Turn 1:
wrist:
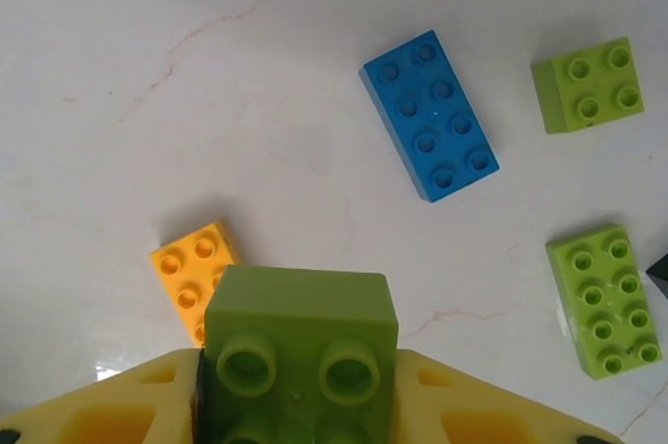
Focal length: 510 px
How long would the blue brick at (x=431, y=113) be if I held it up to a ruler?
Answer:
6.3 cm.
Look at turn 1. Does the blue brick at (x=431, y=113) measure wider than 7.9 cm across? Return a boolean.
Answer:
False
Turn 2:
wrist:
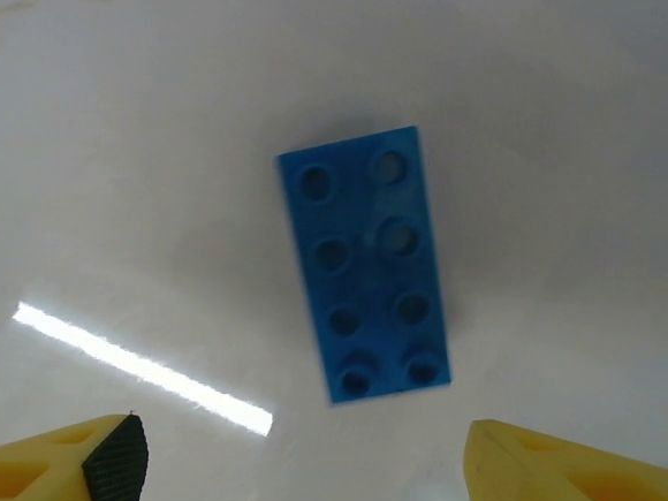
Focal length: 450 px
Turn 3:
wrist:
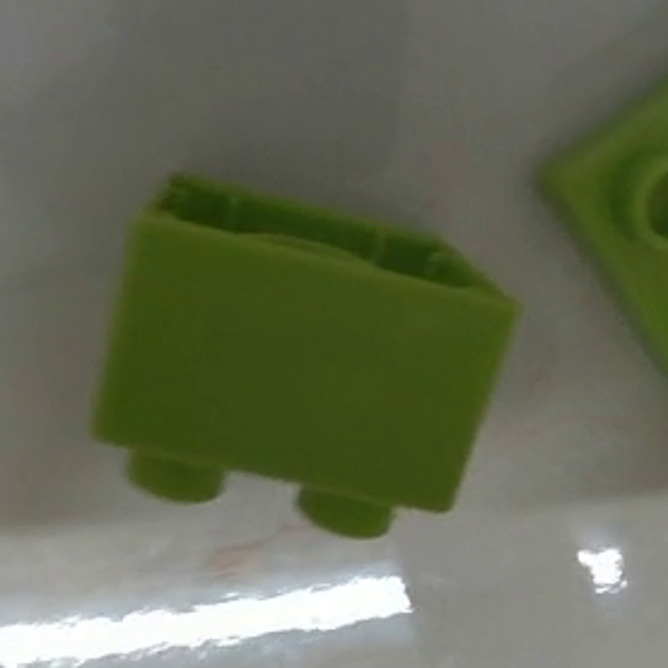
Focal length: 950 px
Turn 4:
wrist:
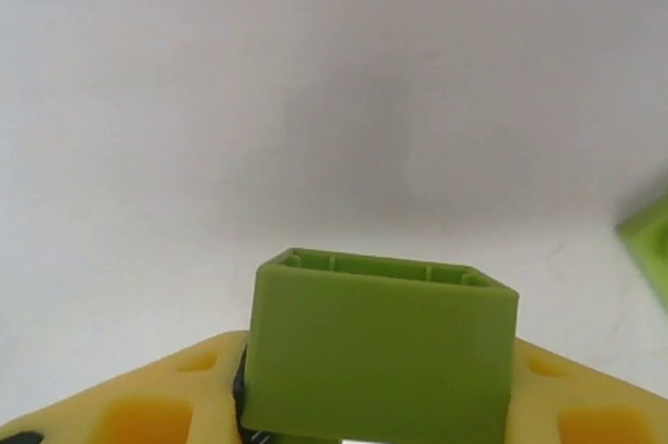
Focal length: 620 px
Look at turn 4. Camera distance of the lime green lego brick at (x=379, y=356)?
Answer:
7.3 cm.
